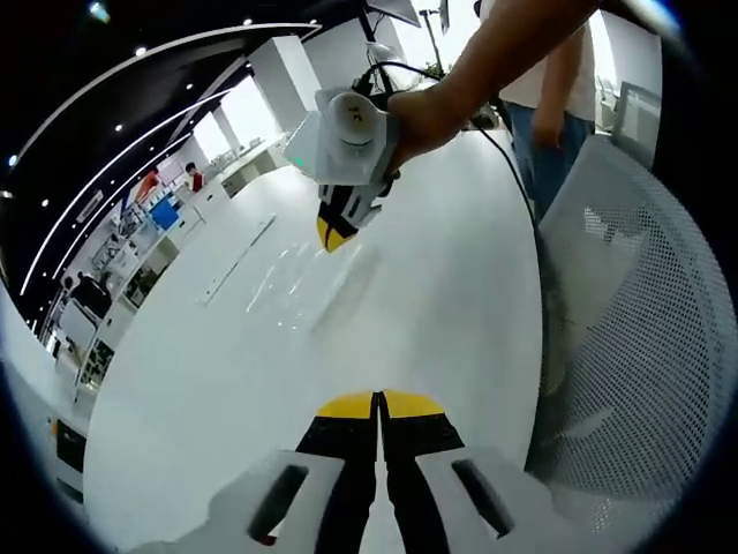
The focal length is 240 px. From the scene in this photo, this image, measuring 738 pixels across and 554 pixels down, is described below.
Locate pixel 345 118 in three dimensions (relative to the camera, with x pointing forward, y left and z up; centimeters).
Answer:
(13.3, 2.0, 10.3)

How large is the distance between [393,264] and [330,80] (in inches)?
182.30

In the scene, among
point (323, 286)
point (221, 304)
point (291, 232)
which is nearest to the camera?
point (323, 286)

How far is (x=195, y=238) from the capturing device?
874 millimetres

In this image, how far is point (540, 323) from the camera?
0.680 feet

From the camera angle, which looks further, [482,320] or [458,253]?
[458,253]

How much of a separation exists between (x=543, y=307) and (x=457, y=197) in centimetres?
25.5

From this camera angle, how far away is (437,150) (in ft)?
1.923

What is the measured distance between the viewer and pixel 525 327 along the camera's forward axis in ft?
0.696

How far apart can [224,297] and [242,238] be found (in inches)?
9.35

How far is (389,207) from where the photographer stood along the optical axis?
446 millimetres

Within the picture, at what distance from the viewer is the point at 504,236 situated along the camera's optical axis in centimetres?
30.4

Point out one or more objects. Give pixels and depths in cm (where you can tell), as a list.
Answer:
- person (540,104): 38.4 cm
- clear zip bag (302,285)
- white mesh chair (629,335)
- thin strip (236,261): 51.8 cm
- white table (438,300): 27.2 cm

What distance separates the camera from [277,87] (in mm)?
2795

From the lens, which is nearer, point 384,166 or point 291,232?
point 384,166

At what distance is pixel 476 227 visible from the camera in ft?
1.093

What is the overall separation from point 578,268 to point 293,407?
34.9 cm

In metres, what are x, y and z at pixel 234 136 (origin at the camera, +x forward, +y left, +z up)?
(4.353, 3.334, 3.338)
